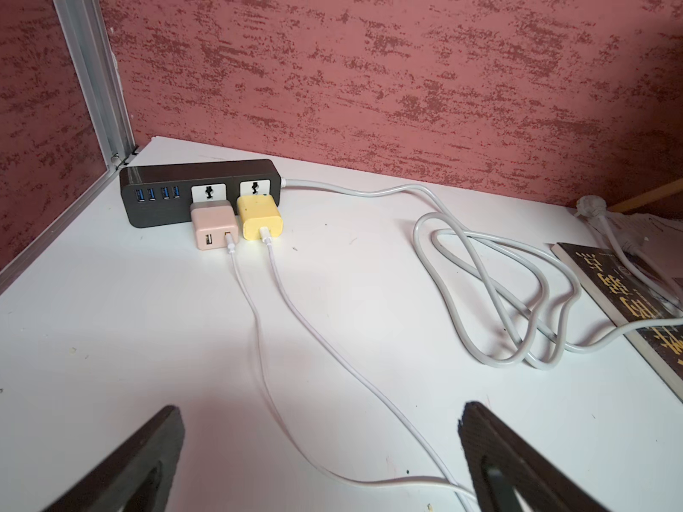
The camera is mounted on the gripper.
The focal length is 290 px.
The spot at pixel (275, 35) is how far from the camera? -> 35.0 cm.
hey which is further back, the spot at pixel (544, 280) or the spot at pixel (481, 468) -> The spot at pixel (544, 280).
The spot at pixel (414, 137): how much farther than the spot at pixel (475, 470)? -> 35.4 cm.
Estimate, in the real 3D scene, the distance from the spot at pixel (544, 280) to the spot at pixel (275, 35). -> 43.0 cm.
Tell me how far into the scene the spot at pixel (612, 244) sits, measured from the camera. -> 44.0 cm.
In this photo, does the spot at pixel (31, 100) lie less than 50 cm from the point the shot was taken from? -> Yes.
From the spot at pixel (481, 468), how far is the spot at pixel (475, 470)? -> 0.3 cm.
